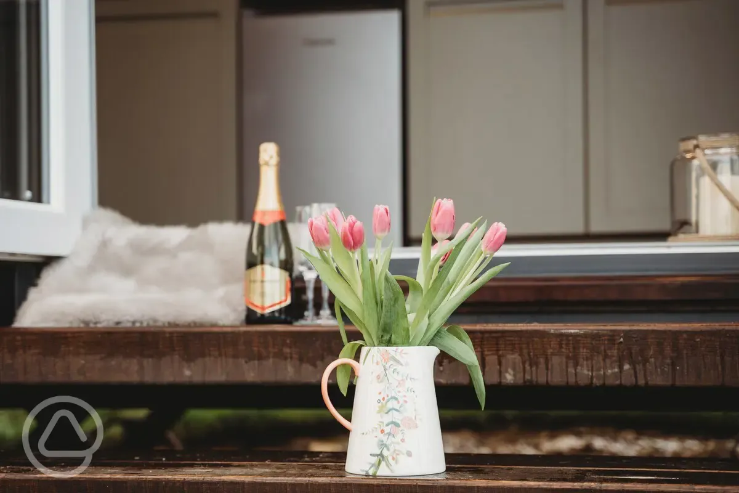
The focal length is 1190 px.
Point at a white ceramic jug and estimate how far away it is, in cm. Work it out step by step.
Location: (391, 412)
Opposite edges: (385, 347), (398, 474)
Span in pixels = √((398 - 385)² + (474 - 347)²) = 128 px
Actual span ≈ 16.9 cm
Depth = focal length · actual span / span in pixels = 1190 · 16.9 / 128 = 157.1 cm
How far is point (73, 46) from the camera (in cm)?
235.1
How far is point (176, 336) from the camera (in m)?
1.99
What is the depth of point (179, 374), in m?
1.99
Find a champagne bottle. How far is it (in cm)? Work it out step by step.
Location: (269, 249)
Opposite edges: (269, 142), (269, 322)
Span in pixels = 322 - 142 = 180 px
Actual span ≈ 32.8 cm
Depth = focal length · actual span / span in pixels = 1190 · 32.8 / 180 = 216.8 cm
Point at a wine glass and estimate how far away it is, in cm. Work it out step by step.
Location: (324, 306)
Opposite edges: (321, 204), (326, 323)
Span in pixels = √((326 - 321)² + (323 - 204)²) = 119 px
Actual span ≈ 21.9 cm
Depth = focal length · actual span / span in pixels = 1190 · 21.9 / 119 = 219.0 cm
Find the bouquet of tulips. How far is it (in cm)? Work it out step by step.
Location: (424, 290)
Opposite edges: (300, 251), (473, 292)
Span in pixels = √((473 - 300)² + (292 - 251)²) = 178 px
Actual span ≈ 24.0 cm
Depth = focal length · actual span / span in pixels = 1190 · 24.0 / 178 = 160.4 cm
